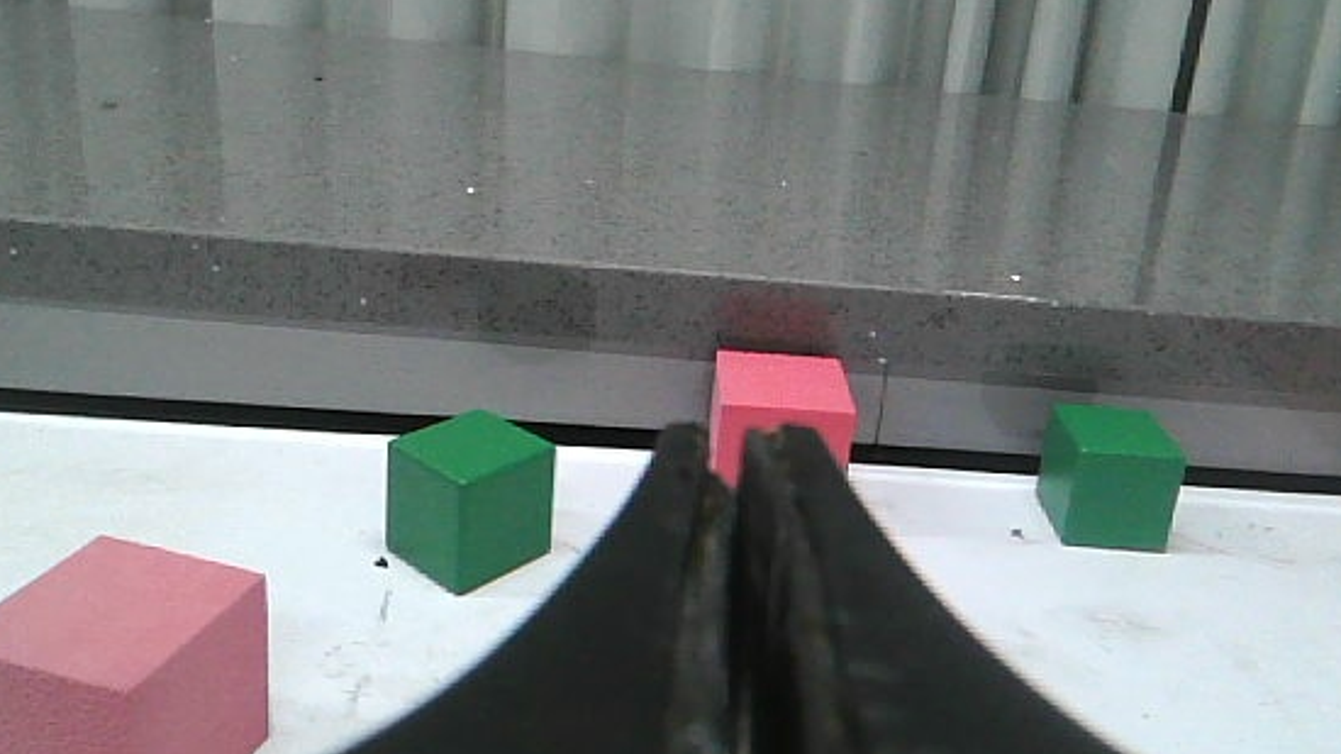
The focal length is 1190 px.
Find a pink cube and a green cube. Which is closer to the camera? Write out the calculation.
Pink cube: at (120, 672), depth ≈ 32.1 cm
Green cube: at (471, 481), depth ≈ 45.6 cm
Depths: 32.1 < 45.6
Closer: pink cube
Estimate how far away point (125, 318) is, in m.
0.569
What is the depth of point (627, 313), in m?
0.575
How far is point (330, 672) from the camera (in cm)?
41.7
